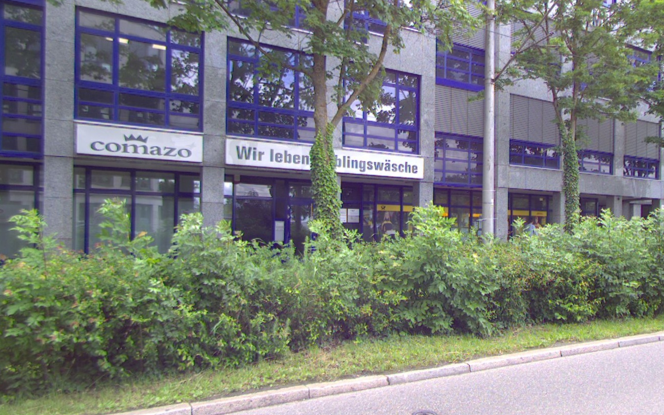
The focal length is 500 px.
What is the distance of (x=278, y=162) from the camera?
608 inches

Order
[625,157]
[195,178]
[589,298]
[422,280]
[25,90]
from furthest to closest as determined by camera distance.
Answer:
1. [625,157]
2. [195,178]
3. [25,90]
4. [589,298]
5. [422,280]

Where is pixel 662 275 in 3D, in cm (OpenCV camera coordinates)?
(560, 110, 794)

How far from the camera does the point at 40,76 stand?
1335cm

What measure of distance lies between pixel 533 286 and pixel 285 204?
12027mm

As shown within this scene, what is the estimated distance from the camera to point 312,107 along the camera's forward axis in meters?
11.7

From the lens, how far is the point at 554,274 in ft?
23.5

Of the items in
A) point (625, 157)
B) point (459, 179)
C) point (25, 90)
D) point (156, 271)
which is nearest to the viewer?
point (156, 271)

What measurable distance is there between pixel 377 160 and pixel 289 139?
3.14 metres

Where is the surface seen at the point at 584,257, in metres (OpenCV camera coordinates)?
(3.95, 0.75, 7.45)

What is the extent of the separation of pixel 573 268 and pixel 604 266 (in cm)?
57

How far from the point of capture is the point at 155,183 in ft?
55.9

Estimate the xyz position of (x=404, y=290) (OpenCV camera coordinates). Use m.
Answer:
(0.94, 1.03, 6.36)

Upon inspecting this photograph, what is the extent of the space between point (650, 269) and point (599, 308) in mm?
1365

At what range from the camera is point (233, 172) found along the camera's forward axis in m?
17.6

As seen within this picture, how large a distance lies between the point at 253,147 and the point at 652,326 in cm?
1124

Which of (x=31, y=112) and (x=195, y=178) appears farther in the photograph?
(x=195, y=178)

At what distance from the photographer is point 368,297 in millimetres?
6022

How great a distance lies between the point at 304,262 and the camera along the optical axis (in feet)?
19.3

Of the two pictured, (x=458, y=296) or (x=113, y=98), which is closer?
(x=458, y=296)

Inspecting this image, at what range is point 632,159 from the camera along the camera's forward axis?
23.4 m

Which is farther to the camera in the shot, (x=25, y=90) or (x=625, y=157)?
(x=625, y=157)

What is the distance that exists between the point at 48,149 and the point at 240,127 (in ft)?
15.9
